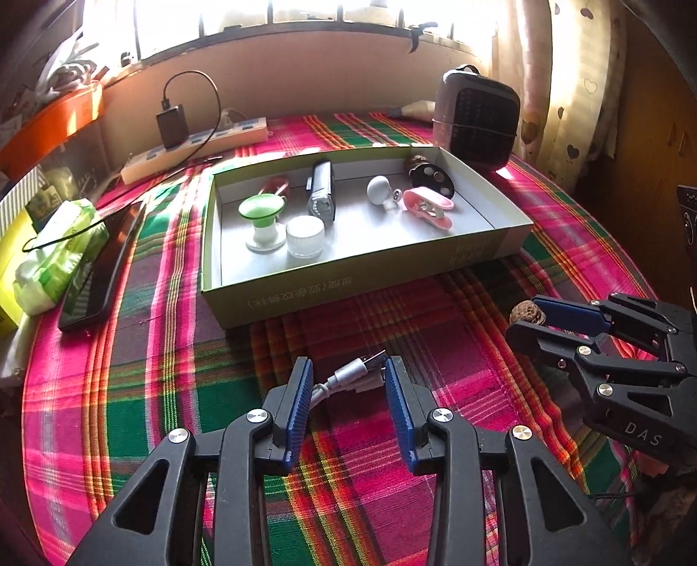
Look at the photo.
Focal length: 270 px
[request] If the pink clip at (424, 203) were mistakenly moved to exactly where the white cap at (303, 232) is, would it shift to the right or left?
[reply] left
[request] If you scanned the image starting at its left edge, which would you reach last, the pink clip or the white cap at (303, 232)?
[reply] the pink clip
